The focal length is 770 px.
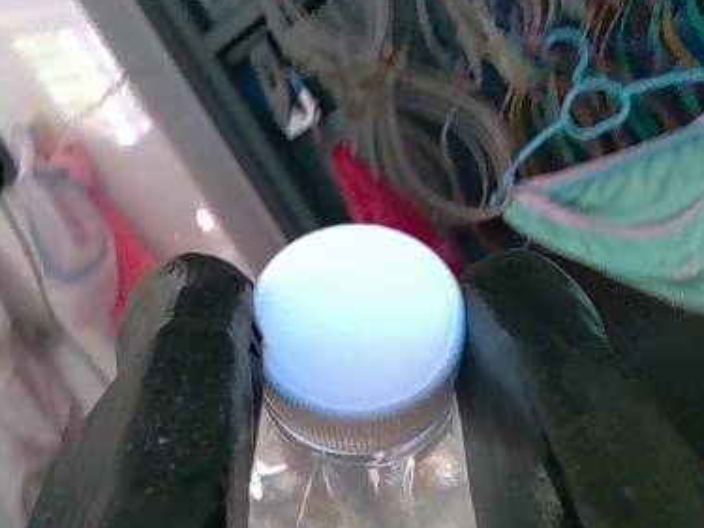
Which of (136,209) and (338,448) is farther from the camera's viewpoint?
(136,209)

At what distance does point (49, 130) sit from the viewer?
88.1cm

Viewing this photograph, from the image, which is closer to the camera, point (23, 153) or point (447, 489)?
point (447, 489)

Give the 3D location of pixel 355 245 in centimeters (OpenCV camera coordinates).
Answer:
(0.1, -0.3, 10.5)

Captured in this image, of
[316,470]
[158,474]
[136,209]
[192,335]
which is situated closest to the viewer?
[158,474]

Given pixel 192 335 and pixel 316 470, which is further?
pixel 316 470

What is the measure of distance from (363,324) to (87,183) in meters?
0.836

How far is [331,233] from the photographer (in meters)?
0.106

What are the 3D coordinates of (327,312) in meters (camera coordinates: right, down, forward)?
(-0.003, 0.006, 0.099)

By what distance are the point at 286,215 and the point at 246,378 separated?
25.96 inches

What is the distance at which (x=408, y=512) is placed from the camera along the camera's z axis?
0.375 ft

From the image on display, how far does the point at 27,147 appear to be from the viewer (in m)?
0.894

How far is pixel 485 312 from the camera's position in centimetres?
8.8

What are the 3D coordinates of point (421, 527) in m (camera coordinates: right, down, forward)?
(0.011, 0.040, 0.116)

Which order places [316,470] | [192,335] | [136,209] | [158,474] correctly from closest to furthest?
[158,474], [192,335], [316,470], [136,209]

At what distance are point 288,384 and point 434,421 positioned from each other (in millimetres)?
19

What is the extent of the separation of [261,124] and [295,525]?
63.7 cm

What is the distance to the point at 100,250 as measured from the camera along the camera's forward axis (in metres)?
0.885

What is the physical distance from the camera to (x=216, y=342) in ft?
0.259

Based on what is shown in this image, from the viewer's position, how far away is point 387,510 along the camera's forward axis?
11.4 cm

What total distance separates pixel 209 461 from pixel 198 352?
1.7 cm

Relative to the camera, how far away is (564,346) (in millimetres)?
77

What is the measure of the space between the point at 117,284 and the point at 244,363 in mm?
869
